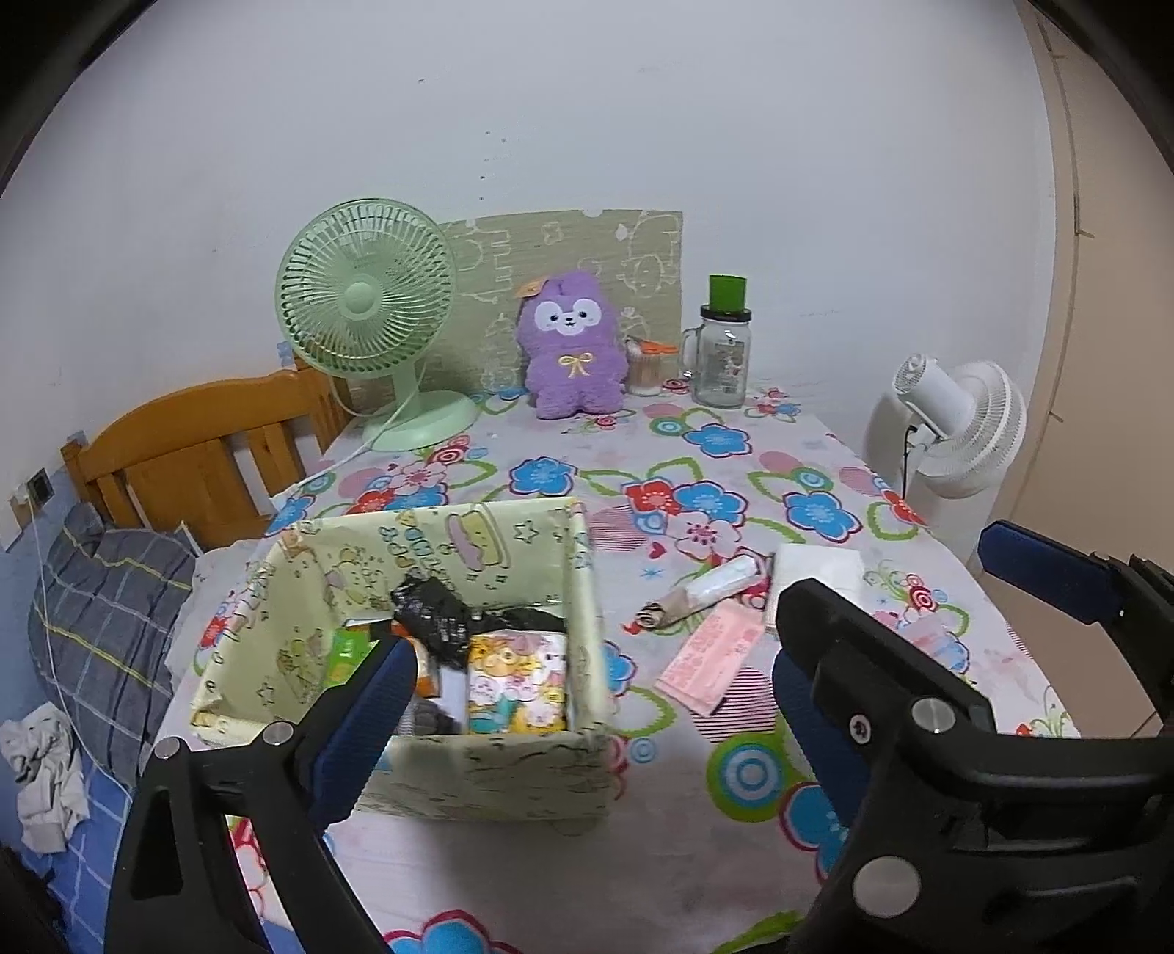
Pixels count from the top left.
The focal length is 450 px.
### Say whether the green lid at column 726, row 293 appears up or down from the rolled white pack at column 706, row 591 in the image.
Up

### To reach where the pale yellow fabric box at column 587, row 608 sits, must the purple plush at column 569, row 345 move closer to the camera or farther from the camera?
Closer

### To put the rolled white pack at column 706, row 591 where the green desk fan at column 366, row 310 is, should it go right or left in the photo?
Left

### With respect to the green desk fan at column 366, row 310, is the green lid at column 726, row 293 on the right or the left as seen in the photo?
Right

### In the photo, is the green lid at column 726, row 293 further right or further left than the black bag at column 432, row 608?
Right

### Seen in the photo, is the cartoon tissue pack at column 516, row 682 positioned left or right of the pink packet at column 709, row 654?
Left

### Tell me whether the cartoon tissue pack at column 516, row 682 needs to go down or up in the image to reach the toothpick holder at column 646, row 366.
Up

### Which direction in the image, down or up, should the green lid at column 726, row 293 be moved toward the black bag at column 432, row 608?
Down

